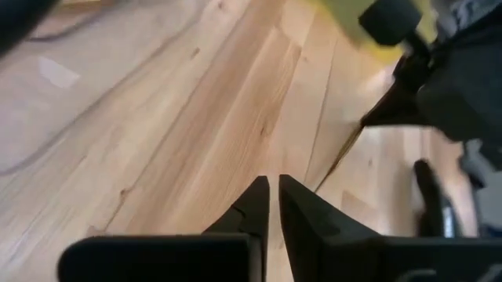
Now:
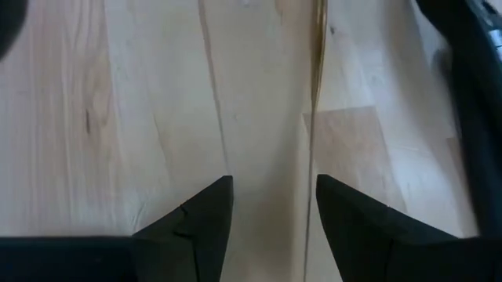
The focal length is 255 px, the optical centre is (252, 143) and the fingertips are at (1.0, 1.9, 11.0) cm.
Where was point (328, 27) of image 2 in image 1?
[368, 157]
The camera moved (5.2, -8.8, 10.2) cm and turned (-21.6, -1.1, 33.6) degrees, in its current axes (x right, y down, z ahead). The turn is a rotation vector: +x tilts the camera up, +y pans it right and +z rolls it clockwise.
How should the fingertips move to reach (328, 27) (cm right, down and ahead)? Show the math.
Same point in image 1: (368, 157)
Lens distortion: small
Corrected for the turn = (368, 157) rotated by (21.6, 1.1, -33.6) degrees = (344, -15)
Shift in y = -15 - 27 = -42 px
Pixels from centre = -15 - 143 = -158 px
Depth = (focal length * move down - pixels from centre * move ahead) / shift = (255 * (-8.8) - (-158) * 10.2) / (-42) = (-2244 - (-1611.6)) / (-42) = -632.4 / (-42) = 15.1 cm
Right of the camera = (x - centre x) * depth / focal length = (328 - 252) * 15.1 / 255 = 4.5 cm
Down from the camera = (y - centre y) * depth / focal length = (27 - 143) * 15.1 / 255 = -6.9 cm
From the fingertips = (right, down, depth) - fingertips = (4.5, -6.9, 15.1) - (1.0, 1.9, 11.0) = (3.5, -8.8, 4.1) cm
Between the fingers? no
